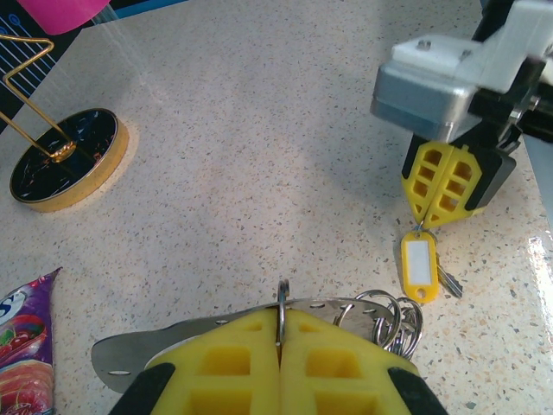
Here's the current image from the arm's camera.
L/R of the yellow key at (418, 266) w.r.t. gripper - right
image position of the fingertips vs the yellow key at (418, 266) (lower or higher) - lower
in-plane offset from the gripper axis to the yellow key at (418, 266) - 93mm right, then 67mm down
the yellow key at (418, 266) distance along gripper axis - 119mm
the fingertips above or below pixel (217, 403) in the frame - above
